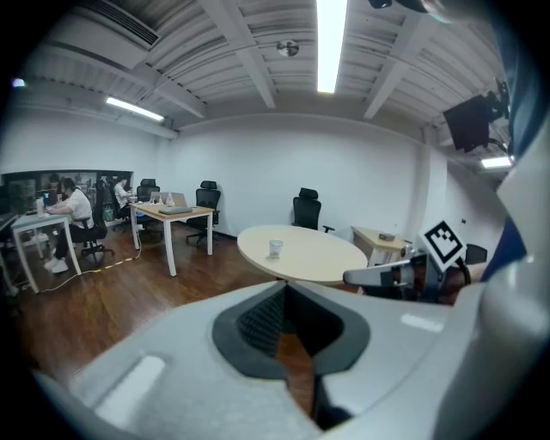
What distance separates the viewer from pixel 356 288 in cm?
136.4

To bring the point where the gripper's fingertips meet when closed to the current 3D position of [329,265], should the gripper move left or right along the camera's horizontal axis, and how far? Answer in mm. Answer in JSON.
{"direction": "right", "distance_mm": 256}

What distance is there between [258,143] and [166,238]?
201.1 centimetres

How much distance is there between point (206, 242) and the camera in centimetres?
213.6

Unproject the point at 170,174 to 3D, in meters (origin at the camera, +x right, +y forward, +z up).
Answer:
(-2.688, 2.561, 1.141)

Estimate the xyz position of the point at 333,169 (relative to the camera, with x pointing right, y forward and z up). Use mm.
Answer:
(878, 1923, 826)

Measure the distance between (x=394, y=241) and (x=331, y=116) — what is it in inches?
80.76

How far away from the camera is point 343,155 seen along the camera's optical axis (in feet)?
6.06

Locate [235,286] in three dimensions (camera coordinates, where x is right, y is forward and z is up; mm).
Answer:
(-471, 1256, -701)

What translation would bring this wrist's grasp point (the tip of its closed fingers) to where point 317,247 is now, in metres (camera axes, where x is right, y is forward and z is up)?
(0.259, 0.767, -0.130)

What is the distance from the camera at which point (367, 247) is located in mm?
1693

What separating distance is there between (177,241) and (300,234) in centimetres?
216.3

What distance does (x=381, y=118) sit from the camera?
1472 mm

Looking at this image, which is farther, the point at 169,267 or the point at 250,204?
the point at 250,204

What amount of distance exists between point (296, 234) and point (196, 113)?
9.465 ft

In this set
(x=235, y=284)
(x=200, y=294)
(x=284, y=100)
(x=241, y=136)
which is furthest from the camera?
(x=241, y=136)

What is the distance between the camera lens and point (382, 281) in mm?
136

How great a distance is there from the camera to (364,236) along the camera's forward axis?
4.626 feet

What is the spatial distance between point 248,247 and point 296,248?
0.30m

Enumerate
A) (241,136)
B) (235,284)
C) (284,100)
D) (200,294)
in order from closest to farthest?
(200,294)
(235,284)
(284,100)
(241,136)

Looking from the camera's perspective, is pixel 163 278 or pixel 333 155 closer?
pixel 163 278

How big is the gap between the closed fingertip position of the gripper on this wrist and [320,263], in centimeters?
59.8

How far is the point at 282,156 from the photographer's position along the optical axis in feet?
6.71

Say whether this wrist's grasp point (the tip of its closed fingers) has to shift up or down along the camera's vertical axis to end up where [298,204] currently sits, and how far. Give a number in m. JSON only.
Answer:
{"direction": "up", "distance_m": 0.307}

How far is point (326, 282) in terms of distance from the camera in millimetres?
494

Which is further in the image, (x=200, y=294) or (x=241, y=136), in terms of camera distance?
(x=241, y=136)

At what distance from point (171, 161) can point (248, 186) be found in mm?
2297
